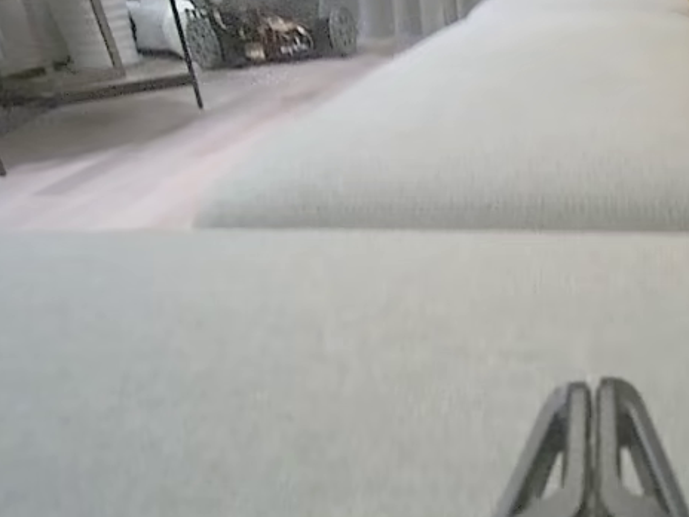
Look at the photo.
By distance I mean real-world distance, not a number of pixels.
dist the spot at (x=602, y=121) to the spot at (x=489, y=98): 143 millimeters.
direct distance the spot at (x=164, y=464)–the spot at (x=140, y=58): 3653 millimeters.
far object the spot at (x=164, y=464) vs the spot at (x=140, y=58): The spot at (x=140, y=58).
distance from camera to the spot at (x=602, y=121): 706 millimeters.
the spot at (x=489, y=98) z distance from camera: 809 millimeters.
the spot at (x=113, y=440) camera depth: 306 millimeters.
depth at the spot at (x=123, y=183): 2035 millimeters.
